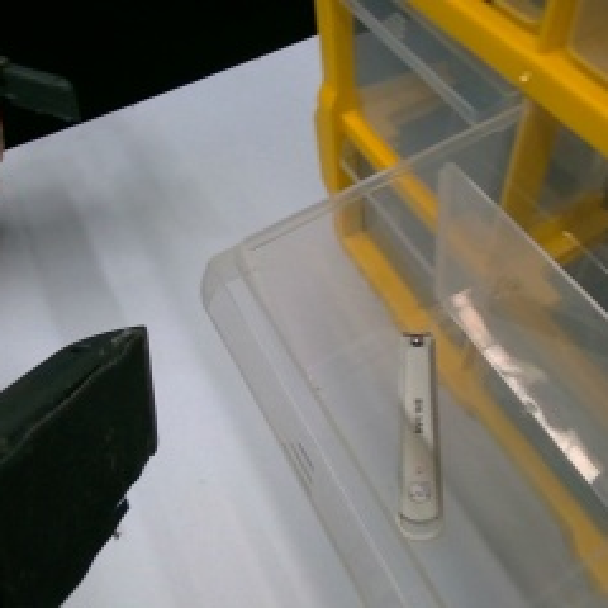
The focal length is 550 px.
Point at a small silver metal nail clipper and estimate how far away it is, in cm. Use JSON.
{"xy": [416, 429], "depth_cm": 18.0}
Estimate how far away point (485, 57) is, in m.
0.170
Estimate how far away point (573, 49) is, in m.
0.147
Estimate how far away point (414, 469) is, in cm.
17.4
